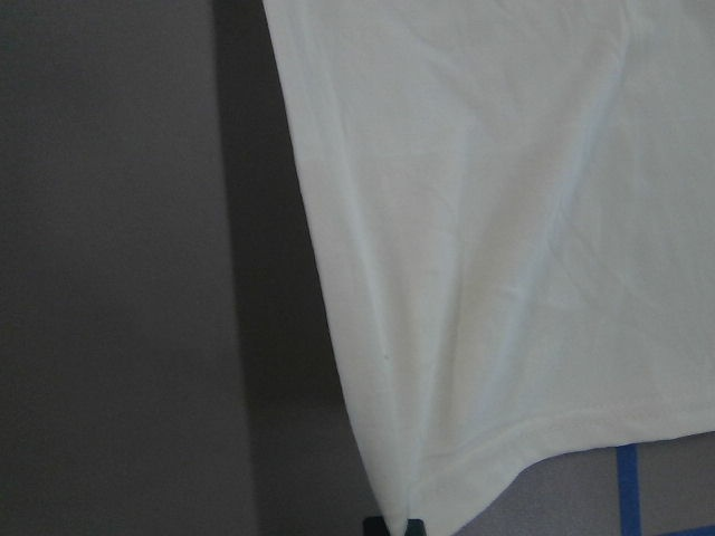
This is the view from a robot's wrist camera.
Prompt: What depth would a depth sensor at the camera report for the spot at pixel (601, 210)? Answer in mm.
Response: 260 millimeters

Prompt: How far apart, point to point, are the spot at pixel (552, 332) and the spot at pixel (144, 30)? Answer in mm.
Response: 227 millimeters

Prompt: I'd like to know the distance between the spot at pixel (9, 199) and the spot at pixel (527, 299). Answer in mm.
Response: 225 millimeters

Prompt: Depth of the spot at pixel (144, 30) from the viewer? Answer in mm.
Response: 213 millimeters

